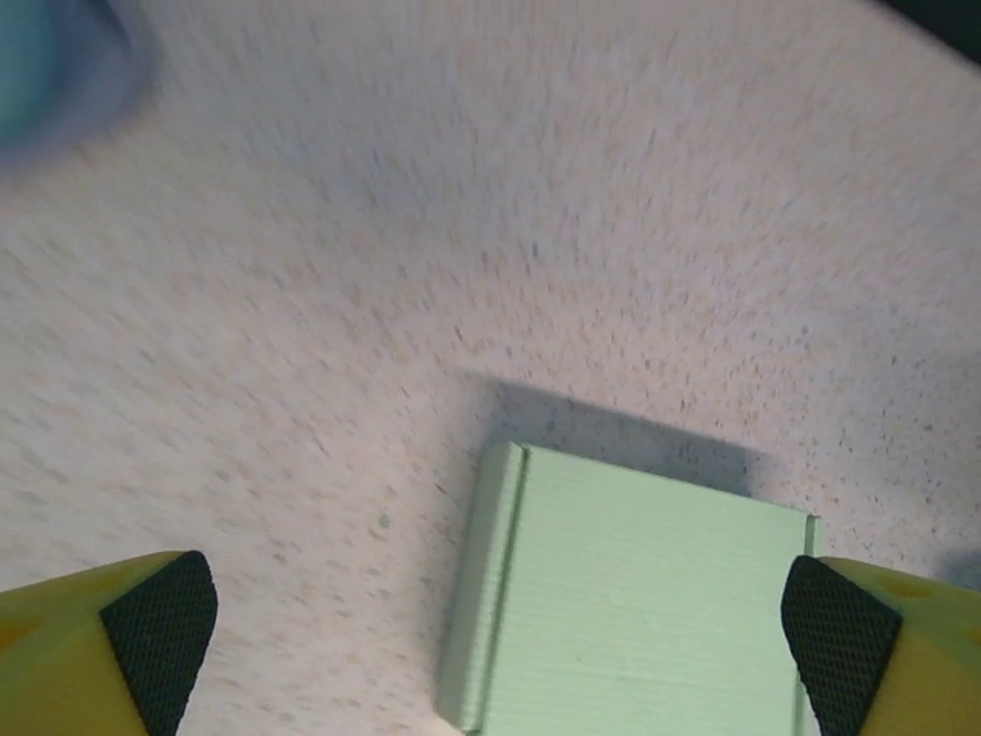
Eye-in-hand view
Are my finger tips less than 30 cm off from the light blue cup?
Yes
